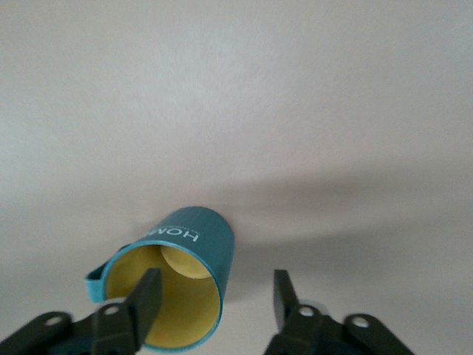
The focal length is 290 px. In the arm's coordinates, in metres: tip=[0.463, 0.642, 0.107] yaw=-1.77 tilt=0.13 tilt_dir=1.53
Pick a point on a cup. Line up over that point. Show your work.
Cup: pixel (191, 245)
Going straight down, the gripper lands at: (240, 226)
Gap right in the picture ≈ -0.023 m
Gap up in the picture ≈ 0.013 m (measured parallel to the ground, though from here the point appears below the landing spot)
Picture right, in the arm's axes = (cos(yaw), sin(yaw)) = (cos(-1.77), sin(-1.77)) = (-0.198, -0.980)
Picture up, in the arm's axes = (-sin(yaw), cos(yaw)) = (0.980, -0.198)
Move = gap right × picture right + gap up × picture up = -0.023 × (-0.198, -0.980) + 0.013 × (0.980, -0.198) = (0.017, 0.020) m
Goal = tip + move = (0.463, 0.642) + (0.017, 0.020) = (0.480, 0.662) m
Length of the move = √(0.017² + 0.020²) = 0.026 m
Lined up to begin with (within 0.02 m)? 0.026 ≥ 0.02, so no
